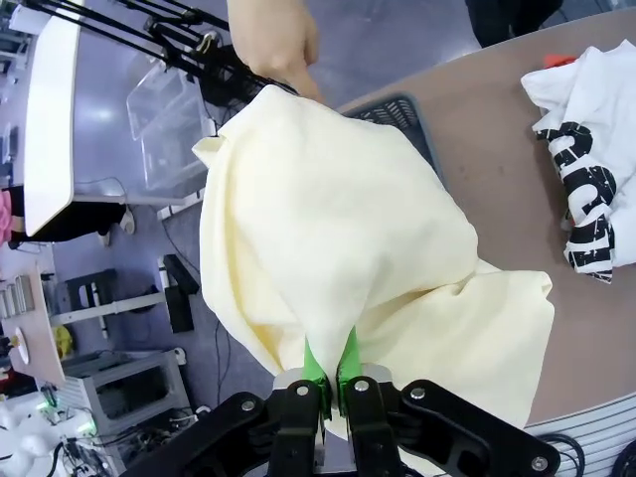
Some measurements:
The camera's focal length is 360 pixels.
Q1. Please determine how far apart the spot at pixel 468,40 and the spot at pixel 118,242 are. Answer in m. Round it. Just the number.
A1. 2.5

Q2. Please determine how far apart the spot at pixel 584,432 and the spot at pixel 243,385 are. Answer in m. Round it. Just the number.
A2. 1.7

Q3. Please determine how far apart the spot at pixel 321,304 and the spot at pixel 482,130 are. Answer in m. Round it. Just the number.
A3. 0.5

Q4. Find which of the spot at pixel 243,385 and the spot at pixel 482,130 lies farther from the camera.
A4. spot at pixel 243,385

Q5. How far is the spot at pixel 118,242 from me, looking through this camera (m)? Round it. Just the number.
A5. 2.3

